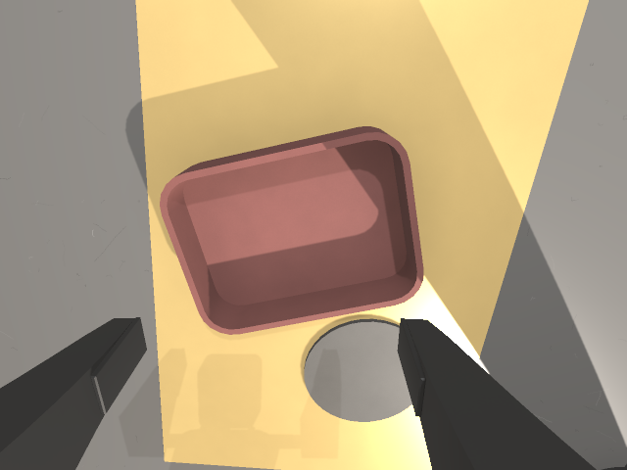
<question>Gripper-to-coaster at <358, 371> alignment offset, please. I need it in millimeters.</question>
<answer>right 50 millimeters, down 129 millimeters</answer>
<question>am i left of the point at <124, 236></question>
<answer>nope</answer>
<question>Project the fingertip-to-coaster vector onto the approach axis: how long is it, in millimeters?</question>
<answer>126 millimeters</answer>
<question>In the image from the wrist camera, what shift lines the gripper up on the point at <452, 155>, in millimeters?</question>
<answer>right 105 millimeters, up 44 millimeters</answer>
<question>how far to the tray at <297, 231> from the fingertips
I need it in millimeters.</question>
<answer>129 millimeters</answer>
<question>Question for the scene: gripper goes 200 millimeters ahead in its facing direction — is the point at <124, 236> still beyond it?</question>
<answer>nope</answer>
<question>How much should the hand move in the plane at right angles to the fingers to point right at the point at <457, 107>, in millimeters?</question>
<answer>right 104 millimeters, up 73 millimeters</answer>
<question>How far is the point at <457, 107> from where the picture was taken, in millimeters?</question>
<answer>242 millimeters</answer>
